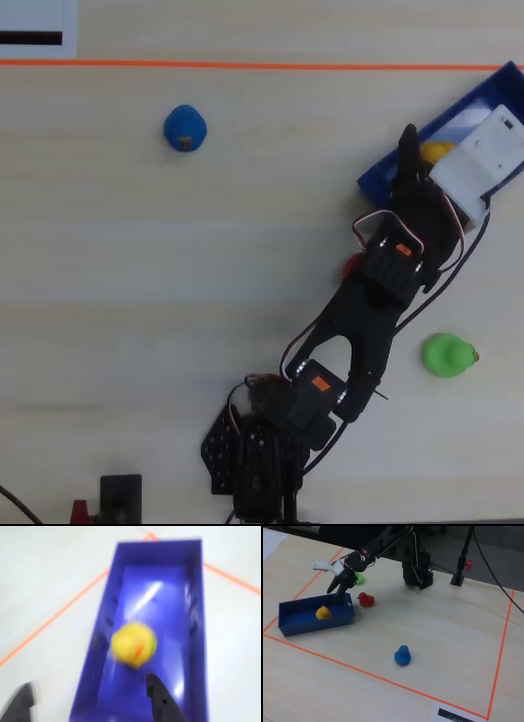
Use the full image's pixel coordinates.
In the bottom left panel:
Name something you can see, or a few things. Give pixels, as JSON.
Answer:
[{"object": "yellow duck", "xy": [134, 644]}, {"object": "dark-blue box", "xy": [197, 603]}]

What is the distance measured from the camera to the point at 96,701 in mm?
195

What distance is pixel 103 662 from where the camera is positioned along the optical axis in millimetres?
216
